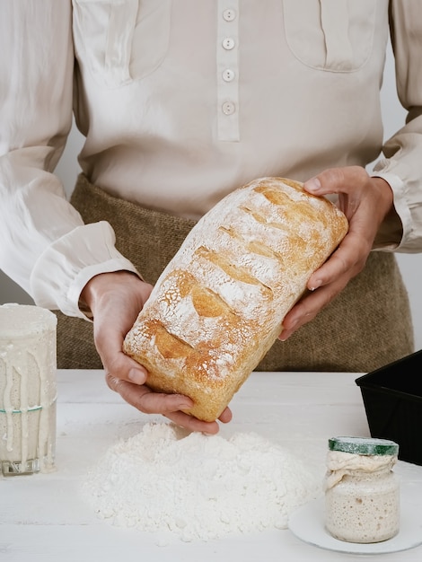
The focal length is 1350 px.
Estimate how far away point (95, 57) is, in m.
1.569
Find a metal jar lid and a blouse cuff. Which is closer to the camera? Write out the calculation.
Metal jar lid: at (364, 445), depth ≈ 106.5 cm
Blouse cuff: at (75, 267), depth ≈ 141.5 cm
Depths: 106.5 < 141.5
Answer: metal jar lid
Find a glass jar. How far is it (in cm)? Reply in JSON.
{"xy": [362, 489], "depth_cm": 106.4}
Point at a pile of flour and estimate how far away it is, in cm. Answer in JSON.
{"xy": [197, 484], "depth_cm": 114.7}
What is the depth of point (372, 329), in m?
1.655
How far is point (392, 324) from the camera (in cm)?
167.3
